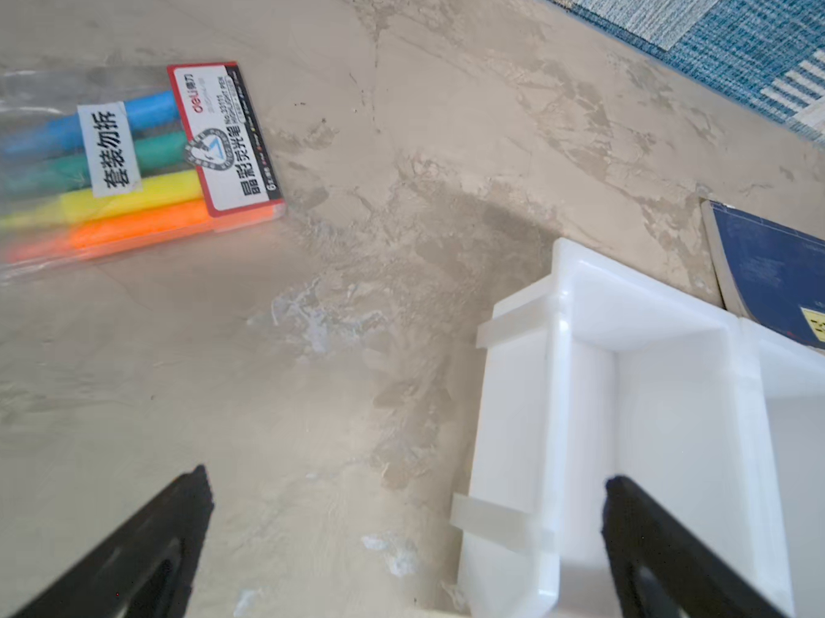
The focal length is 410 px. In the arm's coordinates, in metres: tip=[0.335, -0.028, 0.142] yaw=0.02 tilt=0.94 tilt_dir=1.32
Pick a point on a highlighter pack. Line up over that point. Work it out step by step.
Highlighter pack: at (113, 165)
Spot straight below the gripper: (316, 485)
Error right in the image ≈ -0.114 m
Error up in the image ≈ 0.136 m
Image right, in the arm's axes = (cos(yaw), sin(yaw)) = (cos(0.02), sin(0.02)) = (1.000, 0.020)
Image up, in the arm's axes = (-sin(yaw), cos(yaw)) = (-0.020, 1.000)
Move = error right · image right + error up · image up = -0.114 · (1.000, 0.020) + 0.136 · (-0.020, 1.000) = (-0.117, 0.134) m
Goal = tip + move = (0.335, -0.028) + (-0.117, 0.134) = (0.218, 0.106) m
Length of the move = √((-0.117)² + 0.134²) = 0.178 m
Lined up before moving (within 0.02 m)? 0.178 ≥ 0.02, so no
